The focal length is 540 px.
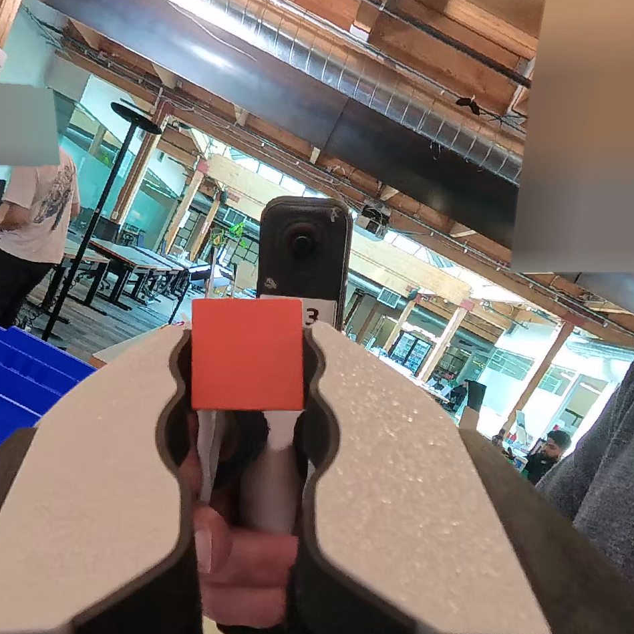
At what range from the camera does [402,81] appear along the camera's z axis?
12.659ft

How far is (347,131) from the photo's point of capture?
444.2cm

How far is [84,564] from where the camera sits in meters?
0.06

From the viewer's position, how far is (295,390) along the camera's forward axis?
0.12 metres

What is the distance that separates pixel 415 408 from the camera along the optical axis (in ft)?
0.33

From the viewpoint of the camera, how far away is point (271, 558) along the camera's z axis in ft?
0.67

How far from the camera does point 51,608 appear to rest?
5.7cm

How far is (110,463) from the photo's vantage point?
7.9 centimetres

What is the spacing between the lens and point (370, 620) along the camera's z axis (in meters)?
0.06
